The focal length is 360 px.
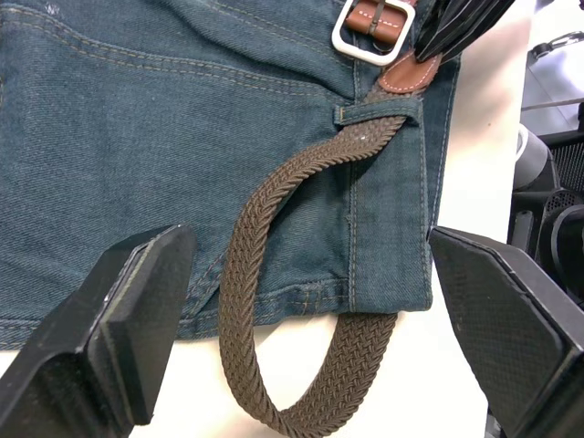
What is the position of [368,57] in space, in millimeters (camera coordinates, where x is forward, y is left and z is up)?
(208, -45, 92)

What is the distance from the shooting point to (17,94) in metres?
0.168

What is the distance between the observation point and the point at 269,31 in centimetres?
20.9

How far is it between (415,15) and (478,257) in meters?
0.195

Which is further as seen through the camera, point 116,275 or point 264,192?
point 264,192

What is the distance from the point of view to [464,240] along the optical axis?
0.085 m

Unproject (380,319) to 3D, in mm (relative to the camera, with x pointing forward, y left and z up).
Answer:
(184, -46, -52)

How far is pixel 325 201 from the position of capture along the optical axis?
7.57 inches

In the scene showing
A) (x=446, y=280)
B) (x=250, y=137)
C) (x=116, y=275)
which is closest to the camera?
(x=116, y=275)

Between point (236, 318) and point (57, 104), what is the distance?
0.136 metres

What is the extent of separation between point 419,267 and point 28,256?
0.589 ft

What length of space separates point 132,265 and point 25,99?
152mm

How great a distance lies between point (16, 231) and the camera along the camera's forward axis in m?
0.161

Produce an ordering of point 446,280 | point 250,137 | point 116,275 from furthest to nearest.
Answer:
point 250,137, point 446,280, point 116,275

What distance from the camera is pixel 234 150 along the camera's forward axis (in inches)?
7.67

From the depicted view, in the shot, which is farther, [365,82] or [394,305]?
[365,82]

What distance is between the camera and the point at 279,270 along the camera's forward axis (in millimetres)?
180

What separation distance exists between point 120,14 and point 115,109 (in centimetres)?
5.4

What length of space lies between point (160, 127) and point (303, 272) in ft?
0.344

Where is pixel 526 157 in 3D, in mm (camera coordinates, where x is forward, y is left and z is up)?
(394, -261, 66)

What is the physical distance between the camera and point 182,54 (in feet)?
0.642

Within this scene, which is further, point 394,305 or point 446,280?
point 394,305

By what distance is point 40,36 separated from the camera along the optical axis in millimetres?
177
